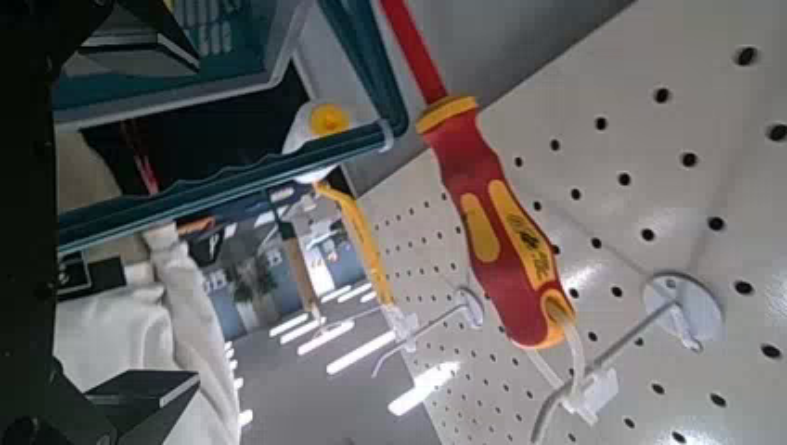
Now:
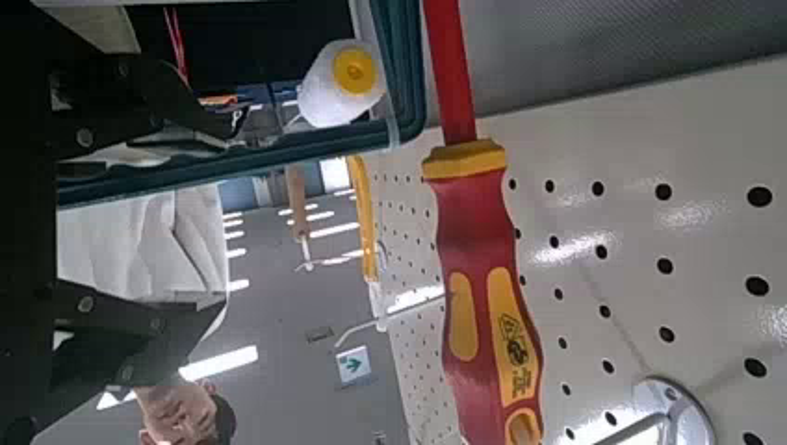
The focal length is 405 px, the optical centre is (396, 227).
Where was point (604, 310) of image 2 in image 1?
[595, 242]
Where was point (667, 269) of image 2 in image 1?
[626, 181]
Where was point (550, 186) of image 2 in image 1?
[519, 161]
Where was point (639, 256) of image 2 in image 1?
[603, 182]
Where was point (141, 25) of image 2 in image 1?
[116, 175]
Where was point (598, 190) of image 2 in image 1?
[555, 145]
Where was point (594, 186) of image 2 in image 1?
[552, 144]
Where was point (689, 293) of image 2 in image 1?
[649, 191]
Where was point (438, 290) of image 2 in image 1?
[455, 304]
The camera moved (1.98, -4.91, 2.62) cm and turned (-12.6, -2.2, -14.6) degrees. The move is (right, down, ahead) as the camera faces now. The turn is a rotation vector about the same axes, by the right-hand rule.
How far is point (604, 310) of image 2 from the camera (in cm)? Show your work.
In image 1: (595, 242)
Lens distortion: small
With the camera's turn undone = (595, 242) rotated by (12.6, 2.2, 14.6) degrees = (616, 206)
Shift in y = 206 - 310 = -104 px
Pixels from centre = 206 - 227 = -21 px
Depth = (focal length * move down - pixels from centre * move ahead) / shift = (405 * (-4.91) - (-21) * 2.62) / (-104) = (-1988.55 - (-55.02)) / (-104) = -1933.53 / (-104) = 18.6 cm
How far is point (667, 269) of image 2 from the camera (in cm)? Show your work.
In image 1: (626, 181)
Lens distortion: small
With the camera's turn undone = (626, 181) rotated by (12.6, 2.2, 14.6) degrees = (671, 153)
Shift in y = 153 - 269 = -116 px
Pixels from centre = 153 - 227 = -74 px
Depth = (focal length * move down - pixels from centre * move ahead) / shift = (405 * (-4.91) - (-74) * 2.62) / (-116) = (-1988.55 - (-193.88)) / (-116) = -1794.67 / (-116) = 15.5 cm
